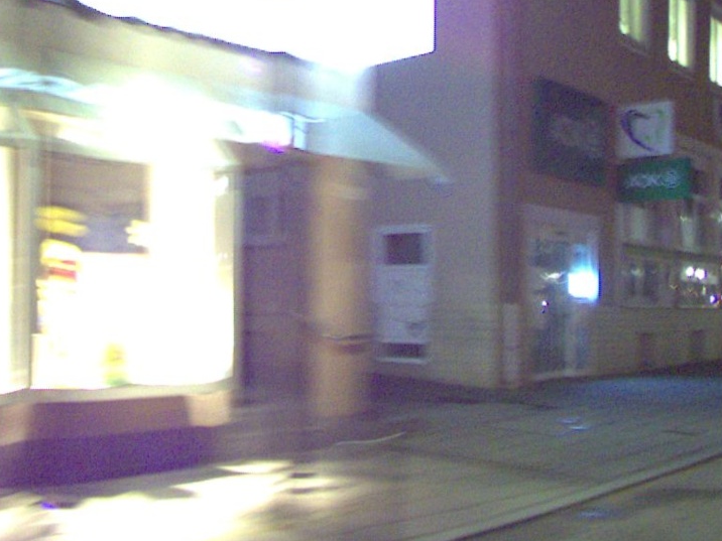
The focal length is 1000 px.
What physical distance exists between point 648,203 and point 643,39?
9.92 feet

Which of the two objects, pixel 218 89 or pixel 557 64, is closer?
pixel 218 89

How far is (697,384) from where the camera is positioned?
1694cm

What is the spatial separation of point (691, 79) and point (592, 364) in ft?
24.2

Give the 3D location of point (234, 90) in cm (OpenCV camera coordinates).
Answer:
(-109, -149, 857)

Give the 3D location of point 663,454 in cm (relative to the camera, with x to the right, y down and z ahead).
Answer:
(263, 160, 979)

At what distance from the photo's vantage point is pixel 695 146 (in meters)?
23.3

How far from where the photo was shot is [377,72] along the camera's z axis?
1671 cm

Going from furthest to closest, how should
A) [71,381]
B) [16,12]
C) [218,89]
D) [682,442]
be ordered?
[682,442]
[218,89]
[71,381]
[16,12]

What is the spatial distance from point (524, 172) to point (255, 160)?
6.63 meters

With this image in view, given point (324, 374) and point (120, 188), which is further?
point (120, 188)

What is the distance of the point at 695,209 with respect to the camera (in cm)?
2478

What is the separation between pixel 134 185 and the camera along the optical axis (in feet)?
38.4

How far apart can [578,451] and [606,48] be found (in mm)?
10896

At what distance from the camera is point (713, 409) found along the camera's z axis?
1353 centimetres

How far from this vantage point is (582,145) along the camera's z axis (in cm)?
1764

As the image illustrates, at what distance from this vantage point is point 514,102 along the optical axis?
15.8 meters

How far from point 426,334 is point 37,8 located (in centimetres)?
1367

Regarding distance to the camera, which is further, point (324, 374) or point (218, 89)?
point (324, 374)

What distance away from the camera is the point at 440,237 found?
632 inches

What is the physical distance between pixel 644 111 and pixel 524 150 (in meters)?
3.83

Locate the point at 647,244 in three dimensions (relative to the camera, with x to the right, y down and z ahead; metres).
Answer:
(5.20, -0.46, 20.38)

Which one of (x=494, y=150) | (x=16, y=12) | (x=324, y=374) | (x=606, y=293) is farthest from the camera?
(x=606, y=293)
